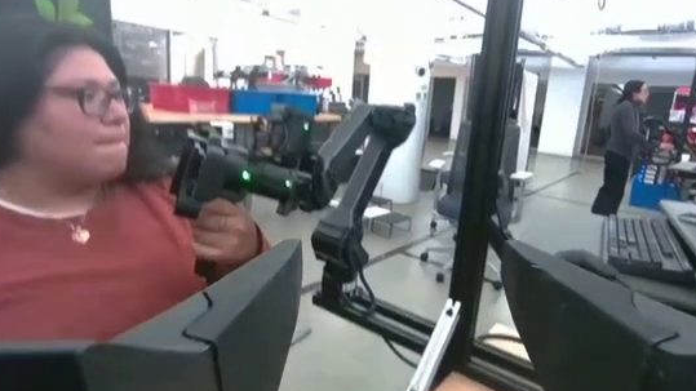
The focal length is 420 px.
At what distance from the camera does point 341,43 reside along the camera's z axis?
495.3cm

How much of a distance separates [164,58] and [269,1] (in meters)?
1.400

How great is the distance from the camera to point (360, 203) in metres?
0.764

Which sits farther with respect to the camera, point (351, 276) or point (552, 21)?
point (552, 21)

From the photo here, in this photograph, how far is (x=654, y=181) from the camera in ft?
13.314

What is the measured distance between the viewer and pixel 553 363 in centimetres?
8.3

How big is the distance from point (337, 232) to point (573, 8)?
18.105ft

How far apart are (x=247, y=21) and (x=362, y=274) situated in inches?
178.50

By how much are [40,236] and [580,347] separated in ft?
2.111

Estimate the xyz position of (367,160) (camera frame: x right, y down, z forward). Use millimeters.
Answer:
(37, -65, 785)

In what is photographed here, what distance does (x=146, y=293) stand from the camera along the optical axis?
0.602 meters

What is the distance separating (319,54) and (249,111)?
229.7cm

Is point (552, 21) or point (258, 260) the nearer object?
point (258, 260)

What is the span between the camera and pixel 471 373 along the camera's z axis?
617 mm

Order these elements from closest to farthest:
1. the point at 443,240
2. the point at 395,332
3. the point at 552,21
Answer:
the point at 395,332
the point at 443,240
the point at 552,21

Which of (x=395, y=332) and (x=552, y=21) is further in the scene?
(x=552, y=21)

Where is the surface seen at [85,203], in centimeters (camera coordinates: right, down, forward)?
(-36.4, 1.0, 59.4)

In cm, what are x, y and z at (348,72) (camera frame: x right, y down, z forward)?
(0.4, -146.4, 498.0)

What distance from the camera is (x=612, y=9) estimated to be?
15.461 ft

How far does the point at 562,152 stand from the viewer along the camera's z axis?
515.8cm

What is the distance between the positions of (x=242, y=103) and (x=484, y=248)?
107.68 inches

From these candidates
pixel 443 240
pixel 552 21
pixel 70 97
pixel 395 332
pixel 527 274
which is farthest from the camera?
pixel 552 21

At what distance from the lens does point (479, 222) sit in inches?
22.31
